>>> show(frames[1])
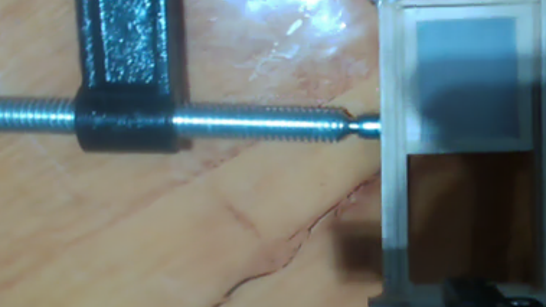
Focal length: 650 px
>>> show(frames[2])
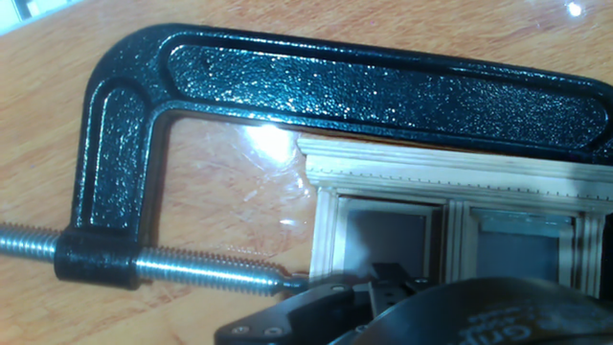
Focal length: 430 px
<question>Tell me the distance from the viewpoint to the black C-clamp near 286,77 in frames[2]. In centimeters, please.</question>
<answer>approx. 21.9 centimetres</answer>
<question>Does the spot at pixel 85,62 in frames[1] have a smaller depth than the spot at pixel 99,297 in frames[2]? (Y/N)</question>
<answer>N</answer>
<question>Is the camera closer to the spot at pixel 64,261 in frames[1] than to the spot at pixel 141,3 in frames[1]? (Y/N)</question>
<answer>N</answer>
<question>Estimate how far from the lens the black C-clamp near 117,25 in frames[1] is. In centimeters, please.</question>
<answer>approx. 27.3 centimetres</answer>
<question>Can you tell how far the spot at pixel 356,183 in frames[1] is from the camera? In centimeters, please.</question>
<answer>approx. 29.1 centimetres</answer>
